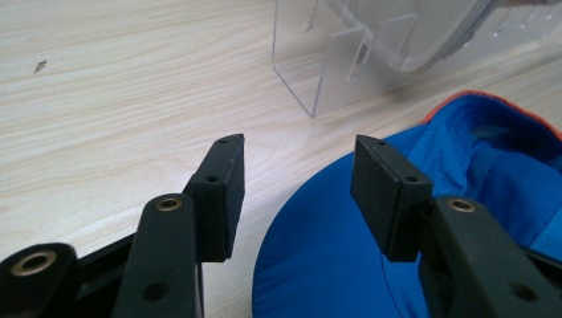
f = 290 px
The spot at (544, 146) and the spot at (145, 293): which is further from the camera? Looks like the spot at (544, 146).
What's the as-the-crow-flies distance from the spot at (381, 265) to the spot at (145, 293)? Around 4.7 inches.
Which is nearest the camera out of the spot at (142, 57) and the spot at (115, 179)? Should be the spot at (115, 179).
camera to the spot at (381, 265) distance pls It's roughly 5.5 inches from the lens.
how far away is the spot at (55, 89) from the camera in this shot Approximately 8.3 inches.
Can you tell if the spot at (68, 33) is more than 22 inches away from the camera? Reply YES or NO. NO
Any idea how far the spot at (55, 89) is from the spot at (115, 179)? My estimate is 4.0 inches.
